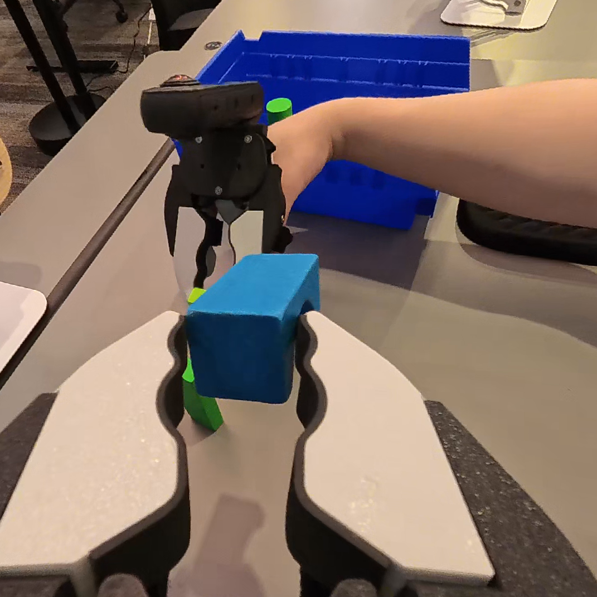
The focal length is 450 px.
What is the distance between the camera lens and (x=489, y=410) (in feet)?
1.238

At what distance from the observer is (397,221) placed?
1.659 ft

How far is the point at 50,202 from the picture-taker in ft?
1.906

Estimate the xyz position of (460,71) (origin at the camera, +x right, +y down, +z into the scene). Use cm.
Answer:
(17.5, -25.1, 57.0)

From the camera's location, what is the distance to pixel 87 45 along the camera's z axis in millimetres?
2619

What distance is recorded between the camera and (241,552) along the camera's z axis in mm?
307

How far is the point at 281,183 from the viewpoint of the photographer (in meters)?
0.350

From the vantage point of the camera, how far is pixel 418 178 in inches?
16.30

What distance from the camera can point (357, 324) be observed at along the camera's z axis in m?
0.437

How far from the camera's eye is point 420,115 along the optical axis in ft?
1.286

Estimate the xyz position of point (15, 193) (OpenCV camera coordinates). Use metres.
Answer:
(-1.198, -0.429, 1.798)

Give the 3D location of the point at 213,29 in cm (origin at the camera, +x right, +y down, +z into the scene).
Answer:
(-18.3, -52.9, 95.0)
